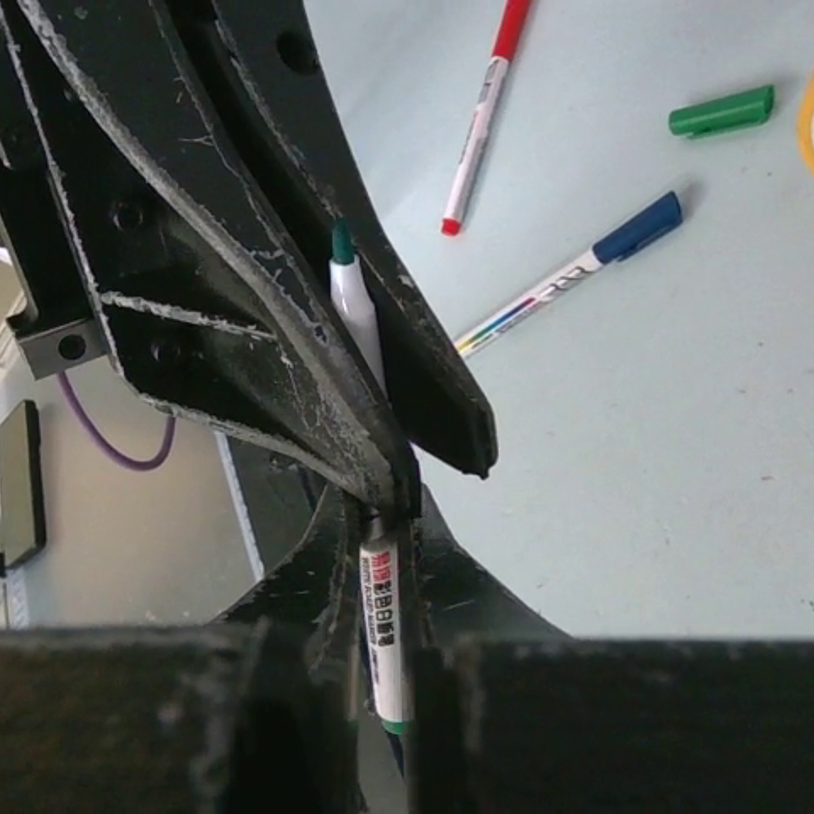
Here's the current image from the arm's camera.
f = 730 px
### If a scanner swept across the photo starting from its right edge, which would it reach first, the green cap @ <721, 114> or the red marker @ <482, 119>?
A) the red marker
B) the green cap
B

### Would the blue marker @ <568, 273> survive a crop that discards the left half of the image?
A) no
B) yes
B

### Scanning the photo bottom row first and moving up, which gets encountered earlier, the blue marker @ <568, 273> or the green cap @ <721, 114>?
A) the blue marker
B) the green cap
A

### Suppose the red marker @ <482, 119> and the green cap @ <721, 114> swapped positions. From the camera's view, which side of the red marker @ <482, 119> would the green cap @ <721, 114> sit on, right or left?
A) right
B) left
B

